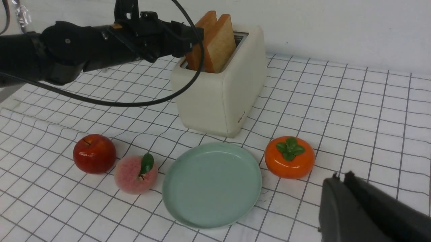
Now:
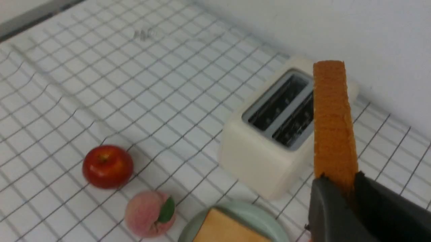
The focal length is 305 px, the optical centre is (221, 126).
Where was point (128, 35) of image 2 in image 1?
[92, 73]
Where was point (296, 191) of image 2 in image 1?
[251, 127]
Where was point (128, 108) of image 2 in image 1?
[103, 118]
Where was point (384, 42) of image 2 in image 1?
[276, 1]
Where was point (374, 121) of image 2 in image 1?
[299, 65]
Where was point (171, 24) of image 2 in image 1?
hidden
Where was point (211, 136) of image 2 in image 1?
[175, 115]
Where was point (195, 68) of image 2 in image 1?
[151, 76]
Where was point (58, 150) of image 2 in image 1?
[54, 162]
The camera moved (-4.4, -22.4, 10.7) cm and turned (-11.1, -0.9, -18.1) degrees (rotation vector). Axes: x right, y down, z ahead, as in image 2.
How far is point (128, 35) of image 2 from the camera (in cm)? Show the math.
In image 1: (92, 73)
Lens distortion: small
Corrected for the turn = (92, 73) rotated by (11.1, 0.9, 18.1) degrees = (123, -29)
Disparity in y = -29 - 35 = -64 px
Pixels from centre = -29 - 126 = -155 px
Depth = (focal length * move down - pixels from centre * move ahead) / disparity = (305 * (-22.4) - (-155) * 10.7) / (-64) = (-6832 - (-1658.5)) / (-64) = -5173.5 / (-64) = 80.8 cm
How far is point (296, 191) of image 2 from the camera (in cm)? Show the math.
In image 1: (251, 127)
Lens distortion: small
Corrected for the turn = (251, 127) rotated by (11.1, 0.9, 18.1) degrees = (264, 78)
Disparity in y = 78 - 191 = -113 px
Pixels from centre = 78 - 126 = -48 px
Depth = (focal length * move down - pixels from centre * move ahead) / disparity = (305 * (-22.4) - (-48) * 10.7) / (-113) = (-6832 - (-513.6)) / (-113) = -6318.4 / (-113) = 55.9 cm
